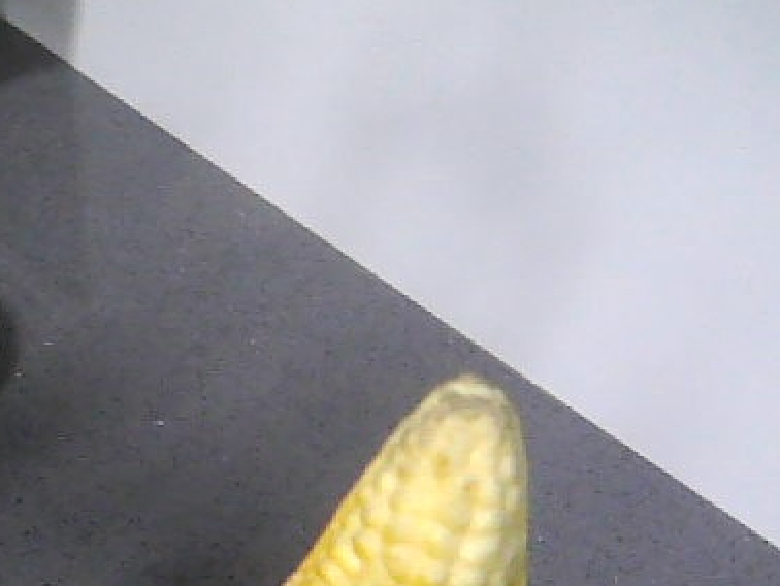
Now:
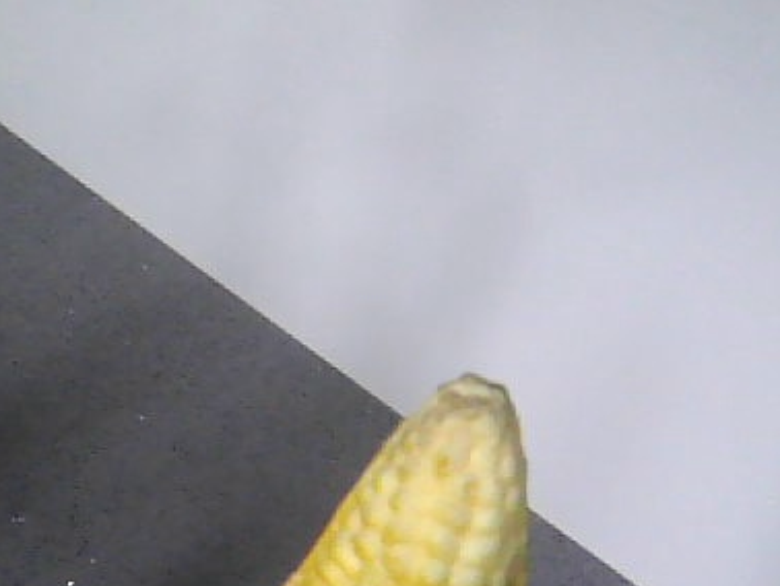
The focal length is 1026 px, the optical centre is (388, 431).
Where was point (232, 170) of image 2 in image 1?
[326, 122]
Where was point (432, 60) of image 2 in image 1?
[524, 15]
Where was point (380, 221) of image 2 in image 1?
[467, 165]
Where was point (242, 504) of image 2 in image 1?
[346, 418]
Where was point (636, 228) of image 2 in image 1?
[709, 161]
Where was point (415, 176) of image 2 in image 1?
[503, 122]
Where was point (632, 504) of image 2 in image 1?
[696, 417]
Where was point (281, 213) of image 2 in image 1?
[372, 161]
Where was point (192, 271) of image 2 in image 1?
[283, 218]
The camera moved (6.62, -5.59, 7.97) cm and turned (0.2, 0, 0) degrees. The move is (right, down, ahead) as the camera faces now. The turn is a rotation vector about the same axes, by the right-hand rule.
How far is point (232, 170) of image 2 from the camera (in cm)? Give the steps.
Same point in image 1: (326, 122)
Lens distortion: small
Without the rotation = (326, 122) rotated by (-0.2, 0, 0) degrees = (326, 126)
Shift in x = 326 - 232 = 94 px
Pixels from centre = 326 - 388 = -62 px
Depth = (focal length * move right - pixels from centre * move ahead) / shift = (1026 * 6.62 - (-62) * 7.97) / 94 = (6792.12 - (-494.14)) / 94 = 7286.26 / 94 = 77.5 cm
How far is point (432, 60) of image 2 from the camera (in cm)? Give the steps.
Same point in image 1: (524, 15)
Lens distortion: small
Without the rotation = (524, 15) rotated by (-0.2, 0, 0) degrees = (524, 19)
Shift in x = 524 - 432 = 92 px
Pixels from centre = 524 - 388 = 136 px
Depth = (focal length * move right - pixels from centre * move ahead) / shift = (1026 * 6.62 - 136 * 7.97) / 92 = (6792.12 - 1083.92) / 92 = 5708.2 / 92 = 62.0 cm
